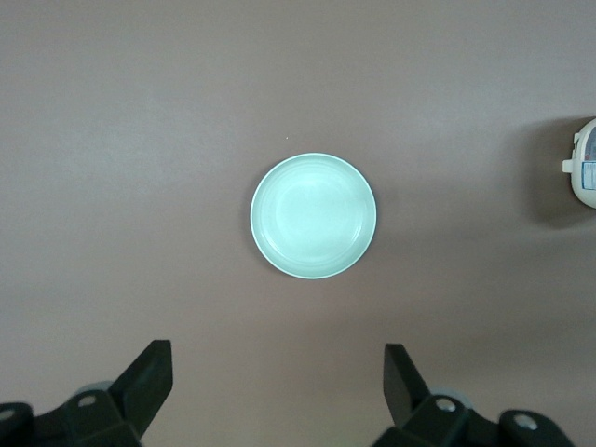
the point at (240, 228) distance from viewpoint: 0.548 meters
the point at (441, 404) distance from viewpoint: 0.096 meters
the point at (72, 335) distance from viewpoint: 0.570 meters
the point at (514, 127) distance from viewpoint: 0.522 meters
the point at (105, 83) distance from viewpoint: 0.514 meters
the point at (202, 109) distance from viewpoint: 0.519 meters
